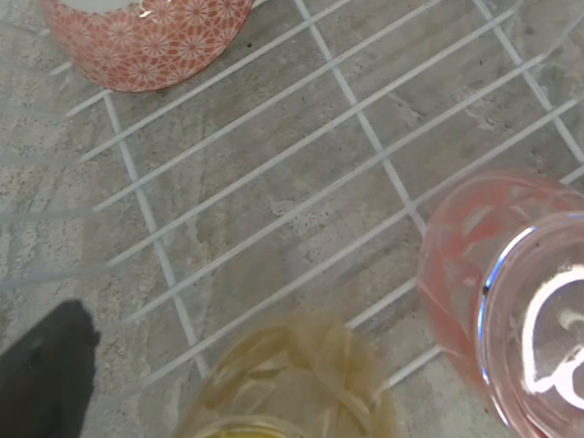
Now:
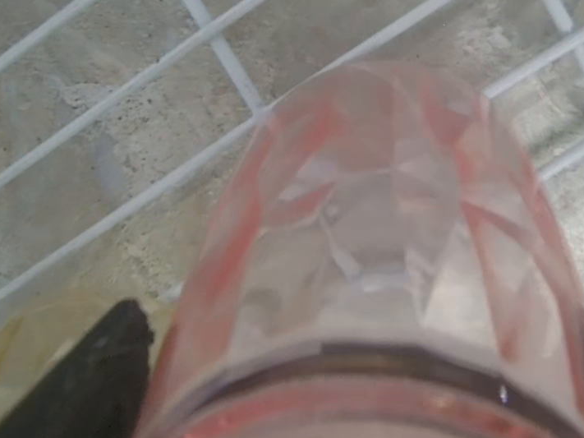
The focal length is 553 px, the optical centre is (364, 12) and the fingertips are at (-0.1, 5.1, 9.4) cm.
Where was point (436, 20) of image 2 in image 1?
[507, 152]
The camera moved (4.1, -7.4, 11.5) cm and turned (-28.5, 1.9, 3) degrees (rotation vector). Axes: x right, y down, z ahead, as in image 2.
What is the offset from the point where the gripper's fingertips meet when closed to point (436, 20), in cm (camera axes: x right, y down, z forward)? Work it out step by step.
In image 1: (507, 152)
Lens distortion: small, but non-square pixels can throw off triangulation
Estimated depth ≈ 16.6 cm
Right of the camera = (x - centre x) · depth / focal length = (436 - 364) · 16.6 / 553 = 2.2 cm
Down from the camera = (y - centre y) · depth / focal length = (20 - 12) · 16.6 / 553 = 0.2 cm
Offset = (right, down, depth) - fingertips = (2.2, 0.2, 16.6) - (-0.1, 5.1, 9.4) = (2.3, -4.9, 7.2) cm
Between the fingers? no
